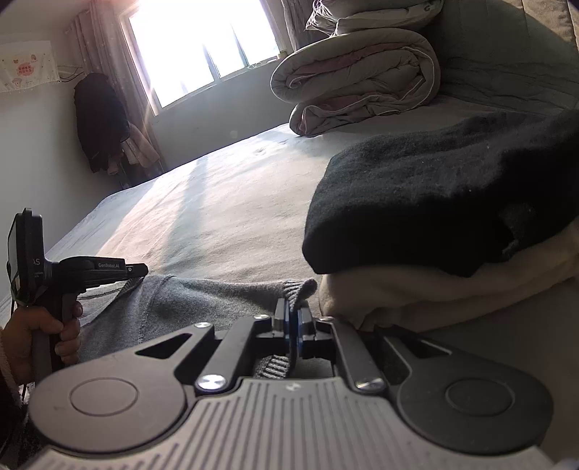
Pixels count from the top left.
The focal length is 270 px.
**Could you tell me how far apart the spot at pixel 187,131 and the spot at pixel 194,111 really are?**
Roughly 0.198 m.

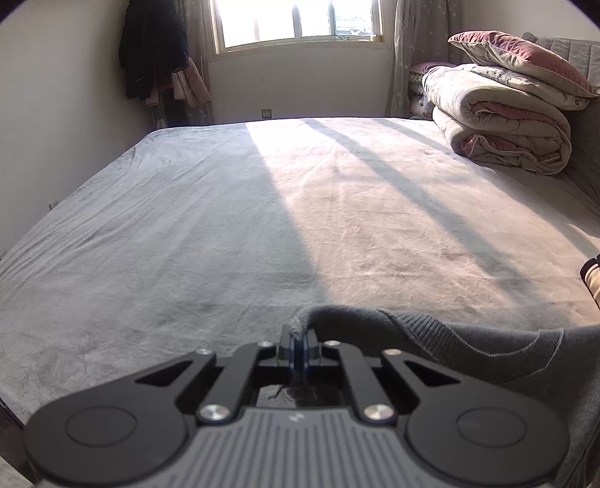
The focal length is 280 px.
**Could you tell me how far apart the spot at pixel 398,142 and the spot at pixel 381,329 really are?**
Roughly 0.878 m.

